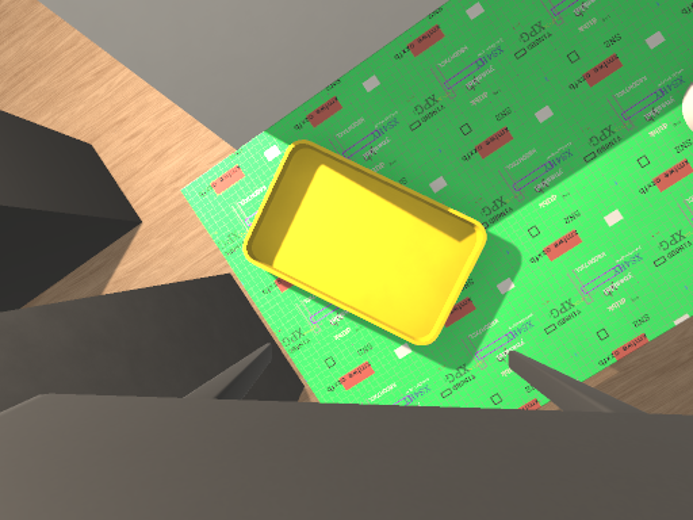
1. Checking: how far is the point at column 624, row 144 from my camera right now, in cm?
45.4 cm
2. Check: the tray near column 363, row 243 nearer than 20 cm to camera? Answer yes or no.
No
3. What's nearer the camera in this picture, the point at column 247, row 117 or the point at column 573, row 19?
The point at column 573, row 19
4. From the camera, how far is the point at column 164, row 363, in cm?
77.0 cm
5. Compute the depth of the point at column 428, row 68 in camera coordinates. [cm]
46.6 cm
